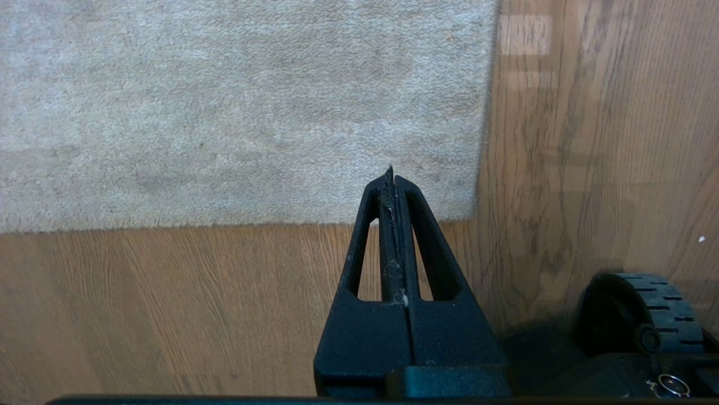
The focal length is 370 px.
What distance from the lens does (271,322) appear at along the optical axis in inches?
22.43

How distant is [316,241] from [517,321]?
333mm

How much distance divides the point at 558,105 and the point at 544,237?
0.583ft

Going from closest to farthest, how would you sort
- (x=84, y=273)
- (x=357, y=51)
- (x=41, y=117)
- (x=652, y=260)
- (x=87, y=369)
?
(x=357, y=51)
(x=41, y=117)
(x=652, y=260)
(x=84, y=273)
(x=87, y=369)

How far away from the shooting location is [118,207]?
49.2 centimetres

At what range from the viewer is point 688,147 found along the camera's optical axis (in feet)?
1.443

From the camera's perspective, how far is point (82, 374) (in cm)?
64.1

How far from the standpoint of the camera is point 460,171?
0.446 m

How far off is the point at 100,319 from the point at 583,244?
754mm

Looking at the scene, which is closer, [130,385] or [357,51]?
[357,51]

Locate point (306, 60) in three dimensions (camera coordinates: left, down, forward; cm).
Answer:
(5.9, -16.8, 40.5)

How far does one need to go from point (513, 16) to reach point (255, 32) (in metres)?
0.282

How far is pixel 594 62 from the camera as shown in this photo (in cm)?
40.5

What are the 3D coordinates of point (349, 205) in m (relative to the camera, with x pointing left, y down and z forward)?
(0.013, -0.006, 0.464)

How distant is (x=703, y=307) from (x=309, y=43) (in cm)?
66.7

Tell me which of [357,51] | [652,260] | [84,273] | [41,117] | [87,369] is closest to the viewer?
[357,51]

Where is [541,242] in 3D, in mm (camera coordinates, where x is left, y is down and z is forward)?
(-253, 45, 501)

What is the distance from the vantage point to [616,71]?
0.408m

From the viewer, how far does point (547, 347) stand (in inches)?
20.06

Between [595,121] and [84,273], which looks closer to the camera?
[595,121]

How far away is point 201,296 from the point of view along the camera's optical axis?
1.825ft

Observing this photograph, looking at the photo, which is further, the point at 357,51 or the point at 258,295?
the point at 258,295

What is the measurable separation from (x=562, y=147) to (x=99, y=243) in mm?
654
